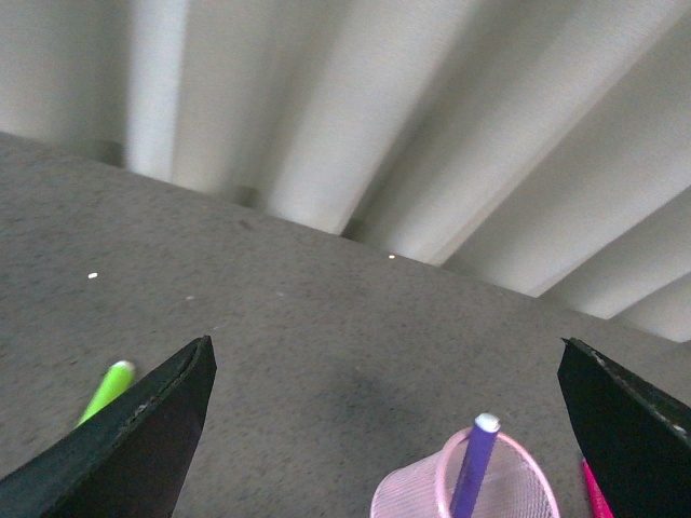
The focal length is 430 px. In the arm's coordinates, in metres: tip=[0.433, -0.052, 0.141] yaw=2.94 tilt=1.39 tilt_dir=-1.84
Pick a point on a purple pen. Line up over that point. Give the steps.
Purple pen: at (486, 428)
Going straight down, the gripper lands: below the image
Gap right in the image: about 0.133 m
Gap up in the image: about 0.068 m
Image right, in the arm's axes = (cos(yaw), sin(yaw)) = (cos(2.94), sin(2.94)) = (-0.980, 0.200)
Image up, in the arm's axes = (-sin(yaw), cos(yaw)) = (-0.200, -0.980)
Move = gap right * image right + gap up * image up = 0.133 * (-0.980, 0.200) + 0.068 * (-0.200, -0.980) = (-0.144, -0.040) m
Goal = tip + move = (0.433, -0.052) + (-0.144, -0.040) = (0.289, -0.092) m
Length of the move = sqrt((-0.144)^2 + (-0.040)^2) = 0.149 m
Lined up already (within 0.02 m)? 0.149 >= 0.02, so no
